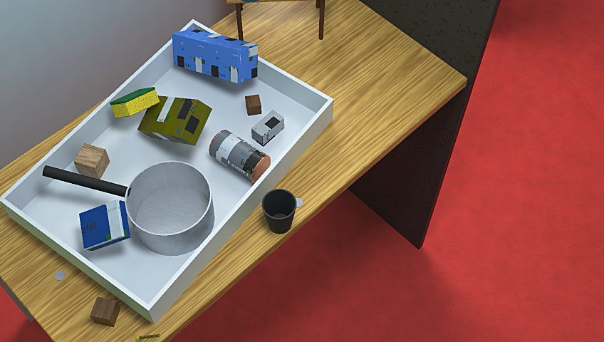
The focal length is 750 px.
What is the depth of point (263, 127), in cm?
163.7
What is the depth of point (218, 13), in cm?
206.2
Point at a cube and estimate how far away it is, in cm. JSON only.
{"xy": [105, 311], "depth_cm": 141.2}
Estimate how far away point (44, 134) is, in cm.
186.0
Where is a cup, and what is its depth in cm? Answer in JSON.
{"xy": [279, 208], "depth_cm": 155.3}
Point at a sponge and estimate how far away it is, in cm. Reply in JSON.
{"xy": [134, 102], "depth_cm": 157.6}
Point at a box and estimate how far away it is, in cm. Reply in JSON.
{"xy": [175, 120], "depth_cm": 154.9}
